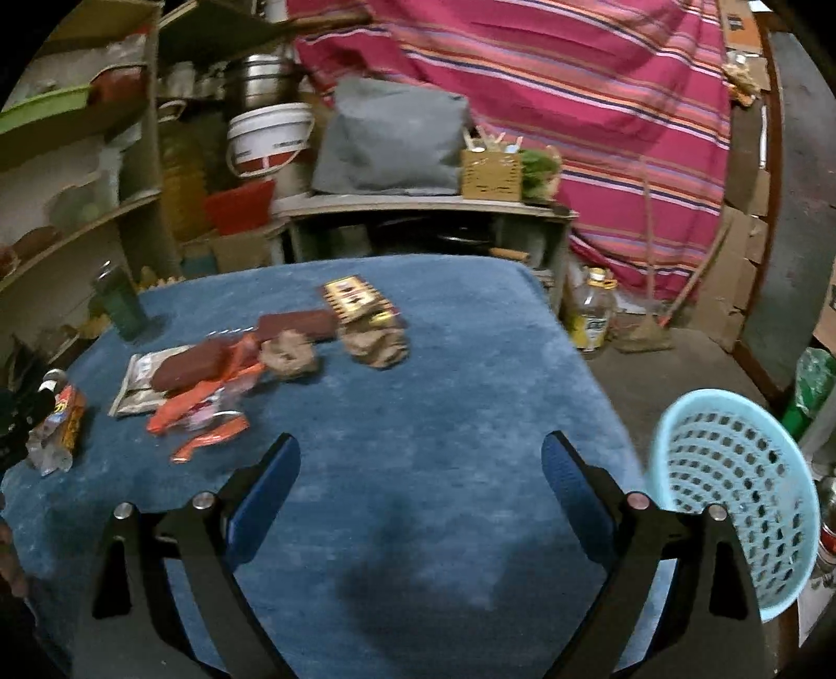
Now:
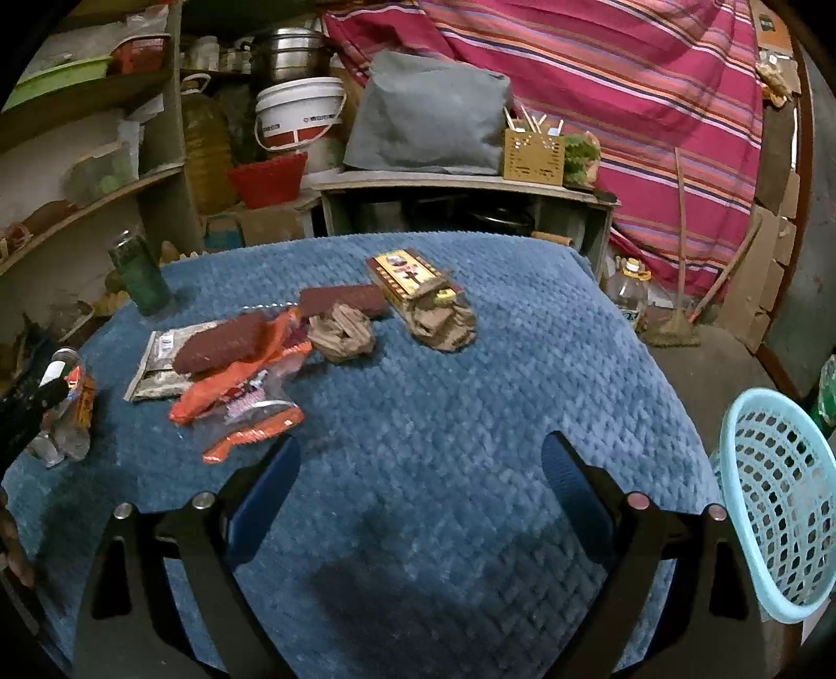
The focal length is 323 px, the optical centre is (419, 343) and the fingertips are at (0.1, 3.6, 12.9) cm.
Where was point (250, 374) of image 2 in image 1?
[212, 391]
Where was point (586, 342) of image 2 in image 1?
[512, 356]
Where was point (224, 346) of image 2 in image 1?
[193, 367]
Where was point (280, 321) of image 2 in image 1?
[240, 345]
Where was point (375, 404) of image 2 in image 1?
[313, 415]
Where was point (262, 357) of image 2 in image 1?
[223, 377]
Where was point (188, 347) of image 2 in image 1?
[162, 368]
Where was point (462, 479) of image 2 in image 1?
[380, 478]
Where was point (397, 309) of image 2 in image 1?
[341, 332]
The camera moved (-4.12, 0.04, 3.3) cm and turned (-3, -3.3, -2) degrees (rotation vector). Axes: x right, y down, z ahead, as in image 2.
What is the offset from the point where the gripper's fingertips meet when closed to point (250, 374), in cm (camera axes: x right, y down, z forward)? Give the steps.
Same point in image 1: (212, 391)
Lens distortion: too large to triangulate
Depth: about 21.1 cm
Right of the camera: about -12.3 cm
Down from the camera: about 2.3 cm
Offset = (right, down, depth) - fingertips = (-12.3, 2.3, 21.1) - (0.1, 3.6, 12.9) = (-12.4, -1.3, 8.2) cm
Between the fingers? no
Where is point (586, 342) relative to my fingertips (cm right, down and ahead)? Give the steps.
Same point in image 1: (512, 356)
Lens distortion: too large to triangulate
Depth: about 25.3 cm
Right of the camera: about 14.5 cm
Down from the camera: about 0.0 cm
Offset = (right, down, depth) - fingertips = (14.5, 0.0, 25.3) - (0.1, 3.6, 12.9) = (14.4, -3.6, 12.4) cm
Between the fingers? no
